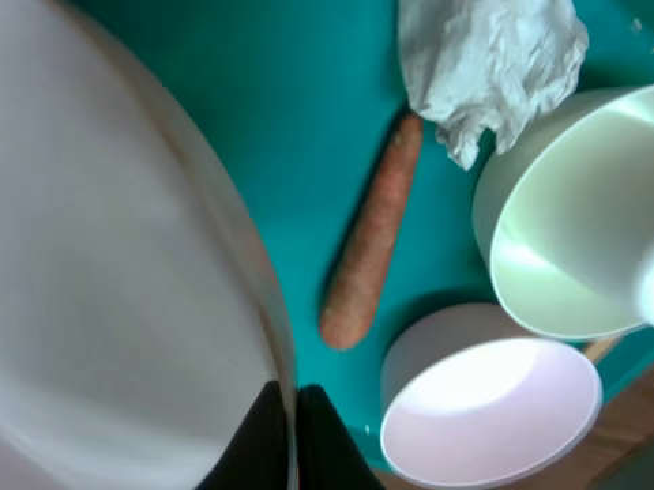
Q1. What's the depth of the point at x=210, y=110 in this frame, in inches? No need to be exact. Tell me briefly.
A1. The depth of the point at x=210, y=110 is 8 in.

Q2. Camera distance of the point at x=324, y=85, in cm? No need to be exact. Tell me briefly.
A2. Along the camera's viewing axis, the point at x=324, y=85 is 20 cm out.

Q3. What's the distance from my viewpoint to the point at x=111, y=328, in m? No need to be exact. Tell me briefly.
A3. The point at x=111, y=328 lies at roughly 0.12 m from the camera.

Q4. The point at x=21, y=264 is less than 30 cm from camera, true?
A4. yes

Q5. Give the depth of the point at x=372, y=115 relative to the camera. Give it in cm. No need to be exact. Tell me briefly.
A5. The camera is separated from the point at x=372, y=115 by 21 cm.

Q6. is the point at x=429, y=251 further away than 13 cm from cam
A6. yes

